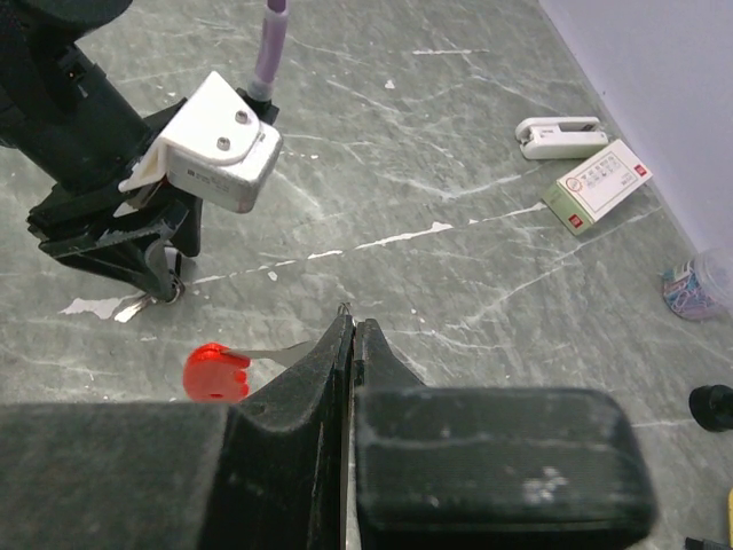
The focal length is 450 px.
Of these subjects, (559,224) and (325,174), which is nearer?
(325,174)

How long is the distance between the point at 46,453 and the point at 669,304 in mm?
534

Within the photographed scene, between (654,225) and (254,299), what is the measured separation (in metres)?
0.441

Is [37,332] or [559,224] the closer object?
[37,332]

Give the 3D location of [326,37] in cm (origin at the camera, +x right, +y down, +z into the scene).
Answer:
(-5.4, -26.1, 49.9)

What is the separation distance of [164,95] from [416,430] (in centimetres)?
46.6

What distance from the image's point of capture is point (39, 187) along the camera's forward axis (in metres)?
0.353

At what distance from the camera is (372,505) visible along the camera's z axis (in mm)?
29

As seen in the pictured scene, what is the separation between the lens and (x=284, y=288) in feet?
1.207

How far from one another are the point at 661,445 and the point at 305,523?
1.442ft

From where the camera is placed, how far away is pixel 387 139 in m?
0.459

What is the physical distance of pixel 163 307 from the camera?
0.338 m

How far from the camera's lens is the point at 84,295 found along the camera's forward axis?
1.077 ft

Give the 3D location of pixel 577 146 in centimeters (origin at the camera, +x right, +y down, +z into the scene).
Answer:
(22.0, -13.7, 48.7)

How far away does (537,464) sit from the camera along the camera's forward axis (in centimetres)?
3.1

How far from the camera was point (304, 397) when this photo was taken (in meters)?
0.082
